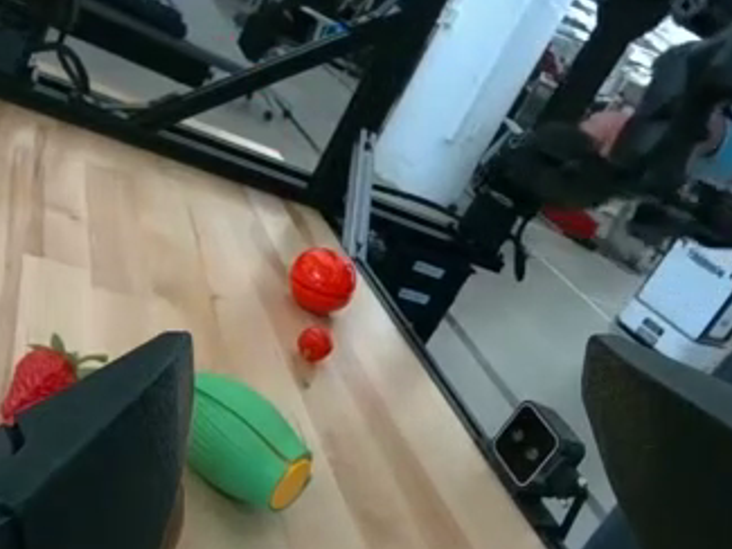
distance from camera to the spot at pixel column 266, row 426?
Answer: 356 mm
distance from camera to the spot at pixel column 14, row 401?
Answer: 274 mm
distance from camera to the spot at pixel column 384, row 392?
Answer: 542 mm
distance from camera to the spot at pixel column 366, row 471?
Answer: 446 mm
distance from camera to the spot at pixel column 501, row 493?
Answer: 497 mm
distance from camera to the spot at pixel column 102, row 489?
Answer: 72 mm
